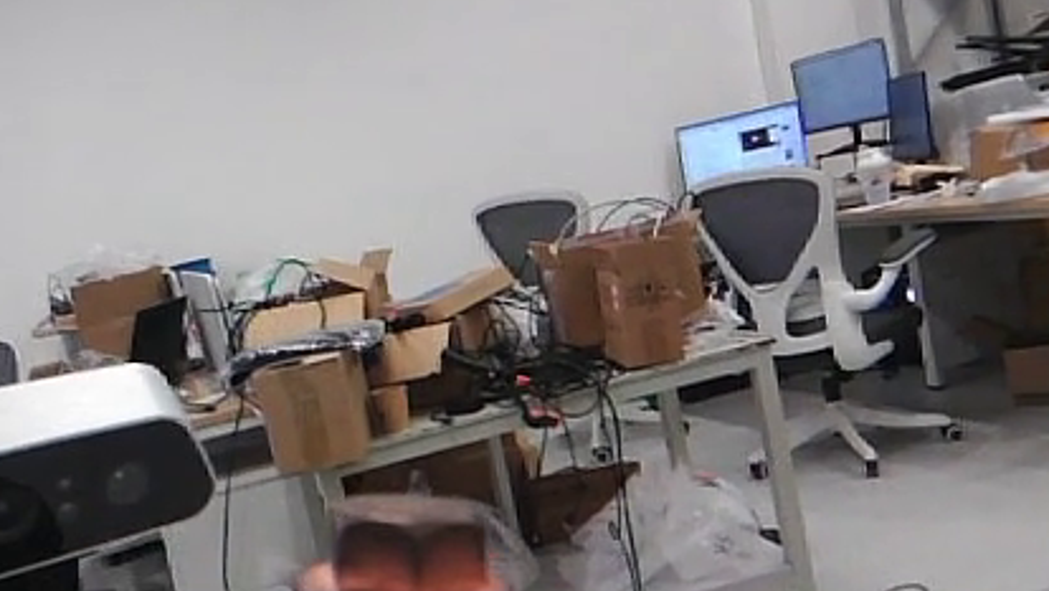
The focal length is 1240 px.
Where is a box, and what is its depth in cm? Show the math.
Location: (312, 399)
Edge pixels: (302, 358), (329, 467)
Span in the image = sqrt((329 - 302)**2 + (467 - 358)**2) = 112 px
Actual span ~ 20.8 cm
Distance from the camera = focal length * actual span / span in the image = 1240 * 20.8 / 112 = 230.3 cm
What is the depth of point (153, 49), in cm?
382.0
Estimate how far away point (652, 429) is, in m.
3.27
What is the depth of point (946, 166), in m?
3.96
